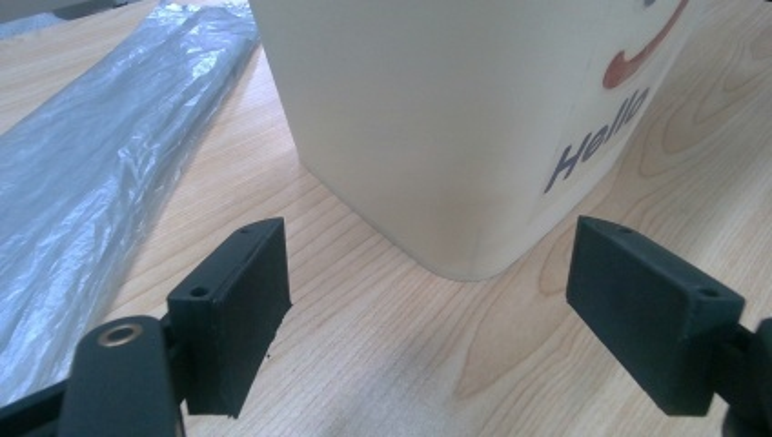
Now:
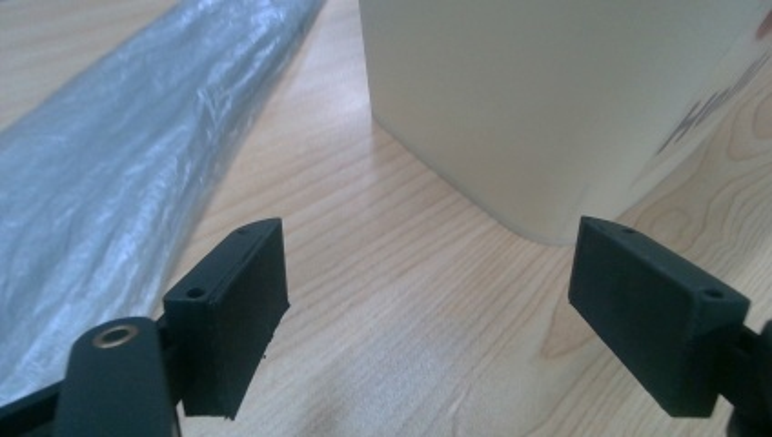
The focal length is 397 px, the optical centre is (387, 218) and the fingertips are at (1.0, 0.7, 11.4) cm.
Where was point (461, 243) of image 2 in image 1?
[381, 285]
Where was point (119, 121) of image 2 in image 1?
[38, 187]
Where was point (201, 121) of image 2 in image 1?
[122, 182]
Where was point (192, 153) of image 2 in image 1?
[111, 217]
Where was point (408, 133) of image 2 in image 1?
[332, 178]
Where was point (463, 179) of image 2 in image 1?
[382, 221]
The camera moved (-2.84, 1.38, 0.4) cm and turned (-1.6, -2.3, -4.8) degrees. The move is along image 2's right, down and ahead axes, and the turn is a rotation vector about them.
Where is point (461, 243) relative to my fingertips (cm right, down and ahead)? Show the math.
Same point in image 1: (381, 285)
Lens distortion: small
Corrected for the turn = (381, 285) rotated by (1.6, 2.3, 4.8) degrees = (392, 274)
Parallax in x = 392 - 461 = -69 px
Pixels from centre = 392 - 387 = 5 px
Depth = (focal length · move right - pixels from centre · move ahead) / parallax = (397 · (-2.84) - 5 · 0.4) / (-69) = (-1127.48 - 2) / (-69) = -1129.48 / (-69) = 16.4 cm
Right of the camera = (x - centre x) · depth / focal length = (461 - 387) · 16.4 / 397 = 3.1 cm
Down from the camera = (y - centre y) · depth / focal length = (243 - 218) · 16.4 / 397 = 1.0 cm
From the fingertips = (right, down, depth) - fingertips = (3.1, 1.0, 16.4) - (1.0, 0.7, 11.4) = (2.1, 0.3, 5.0) cm
Would closing now pinch that exact spot? no
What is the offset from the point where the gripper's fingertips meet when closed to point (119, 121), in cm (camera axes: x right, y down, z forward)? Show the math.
Same point in image 1: (38, 187)
Lens distortion: small
Corrected for the turn = (38, 187) rotated by (1.6, 2.3, 4.8) degrees = (68, 149)
Parallax in x = 68 - 119 = -51 px
Pixels from centre = 68 - 387 = -319 px
Depth = (focal length · move right - pixels from centre · move ahead) / parallax = (397 · (-2.84) - (-319) · 0.4) / (-51) = (-1127.48 - (-127.6)) / (-51) = -999.88 / (-51) = 19.6 cm
Right of the camera ≈ -13.4 cm
Down from the camera ≈ -4.9 cm
From the fingertips = (right, down, depth) - fingertips = (-13.4, -4.9, 19.6) - (1.0, 0.7, 11.4) = (-14.4, -5.6, 8.2) cm
Would closing now pinch that exact spot? no
